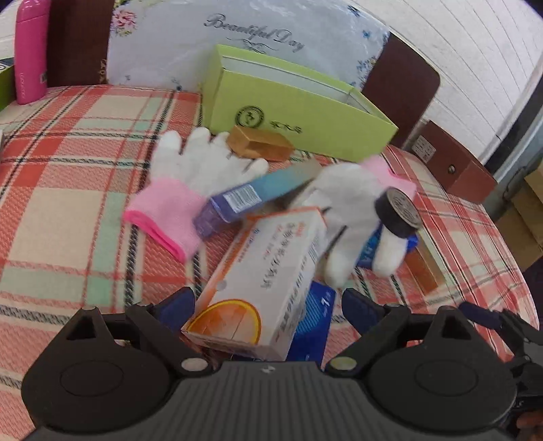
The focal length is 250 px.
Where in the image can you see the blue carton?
(313, 325)

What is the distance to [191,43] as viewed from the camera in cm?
31.2

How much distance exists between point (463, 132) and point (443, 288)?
0.65 metres

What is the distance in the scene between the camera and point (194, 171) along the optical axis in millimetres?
217

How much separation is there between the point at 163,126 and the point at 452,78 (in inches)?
27.35

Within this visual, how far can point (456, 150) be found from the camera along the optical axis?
18.43 inches

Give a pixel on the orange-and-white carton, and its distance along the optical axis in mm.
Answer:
(261, 275), 141 mm

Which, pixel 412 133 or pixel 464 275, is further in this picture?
pixel 412 133

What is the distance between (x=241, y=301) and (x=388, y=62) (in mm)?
532

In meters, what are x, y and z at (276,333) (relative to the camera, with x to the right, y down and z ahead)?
(0.004, 0.051, 0.118)

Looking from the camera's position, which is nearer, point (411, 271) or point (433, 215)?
point (411, 271)

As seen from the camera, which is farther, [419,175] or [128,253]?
[419,175]

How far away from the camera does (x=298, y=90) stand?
0.26m

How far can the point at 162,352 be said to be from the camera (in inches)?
2.56

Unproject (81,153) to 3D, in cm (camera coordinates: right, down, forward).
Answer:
(-19.6, -8.0, 20.2)

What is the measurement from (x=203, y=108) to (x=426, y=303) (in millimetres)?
398

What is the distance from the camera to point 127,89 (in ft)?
1.03

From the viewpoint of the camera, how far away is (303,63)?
38.0cm

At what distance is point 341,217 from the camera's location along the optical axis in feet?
0.74
